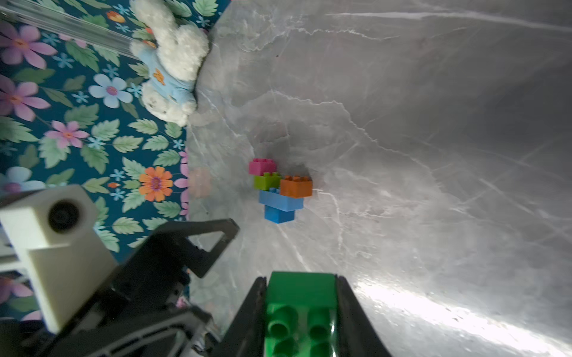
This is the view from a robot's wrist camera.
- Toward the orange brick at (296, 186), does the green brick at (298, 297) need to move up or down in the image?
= up
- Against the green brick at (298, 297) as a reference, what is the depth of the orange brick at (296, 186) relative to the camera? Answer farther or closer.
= farther
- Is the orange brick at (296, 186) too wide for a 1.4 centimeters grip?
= Yes
